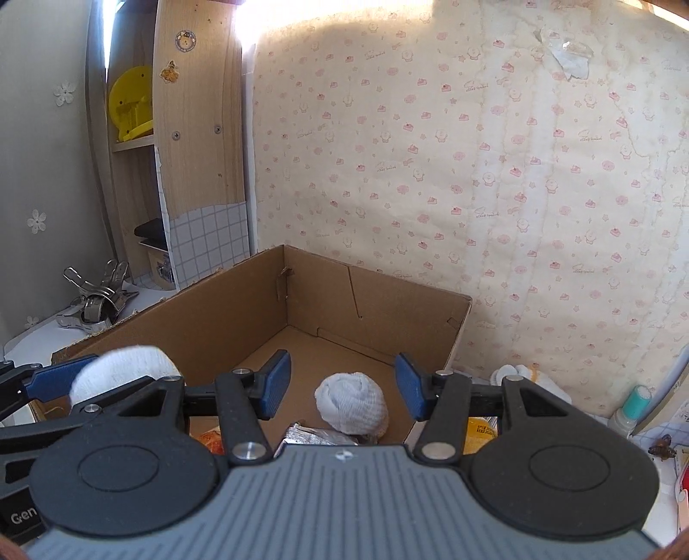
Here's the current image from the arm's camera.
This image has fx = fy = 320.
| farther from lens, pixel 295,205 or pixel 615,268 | pixel 295,205 |
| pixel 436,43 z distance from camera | 8.8 in |
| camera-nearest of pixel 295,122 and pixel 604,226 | pixel 604,226 |
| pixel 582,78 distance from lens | 6.6 in |
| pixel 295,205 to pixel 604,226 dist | 13.3 in |
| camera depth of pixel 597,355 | 9.9 in |
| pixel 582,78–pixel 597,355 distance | 10.4 in |
